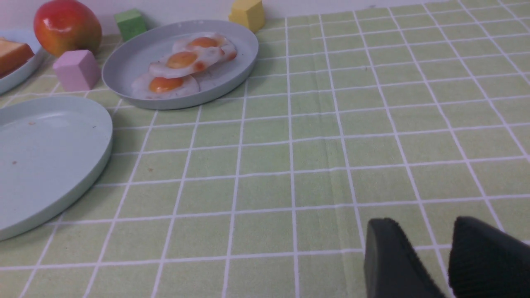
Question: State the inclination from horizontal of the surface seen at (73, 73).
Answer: About 89 degrees.

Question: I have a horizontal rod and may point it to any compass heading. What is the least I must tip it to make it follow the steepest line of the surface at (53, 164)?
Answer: About 1 degree.

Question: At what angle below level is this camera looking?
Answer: About 43 degrees.

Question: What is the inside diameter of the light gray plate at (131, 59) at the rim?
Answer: About 0.18 metres.

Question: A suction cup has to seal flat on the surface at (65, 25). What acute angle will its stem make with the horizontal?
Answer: About 29 degrees.

